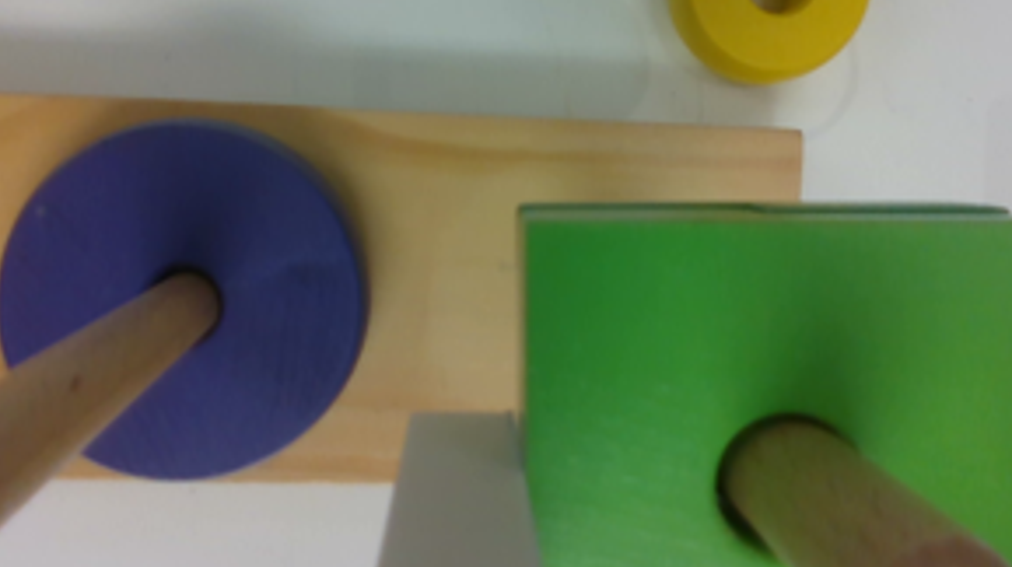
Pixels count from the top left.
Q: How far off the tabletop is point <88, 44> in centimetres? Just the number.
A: 0.0
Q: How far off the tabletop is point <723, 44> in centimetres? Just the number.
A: 1.8
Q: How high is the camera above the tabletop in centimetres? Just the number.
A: 27.0
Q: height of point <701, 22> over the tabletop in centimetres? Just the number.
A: 1.8
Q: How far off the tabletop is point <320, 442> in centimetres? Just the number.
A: 2.0
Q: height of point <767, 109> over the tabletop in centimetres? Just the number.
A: 0.0
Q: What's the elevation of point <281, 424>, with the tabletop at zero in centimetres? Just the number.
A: 3.7
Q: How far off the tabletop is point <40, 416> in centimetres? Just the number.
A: 14.4
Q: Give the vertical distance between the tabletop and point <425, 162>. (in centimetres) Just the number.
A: 2.1
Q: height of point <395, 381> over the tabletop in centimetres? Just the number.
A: 2.0
